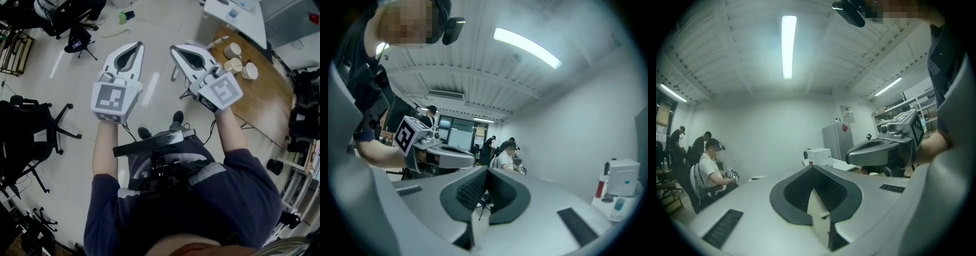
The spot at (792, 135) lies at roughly 6 feet from the camera.
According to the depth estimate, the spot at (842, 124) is 5 feet from the camera.
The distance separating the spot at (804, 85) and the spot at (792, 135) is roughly 5 feet.
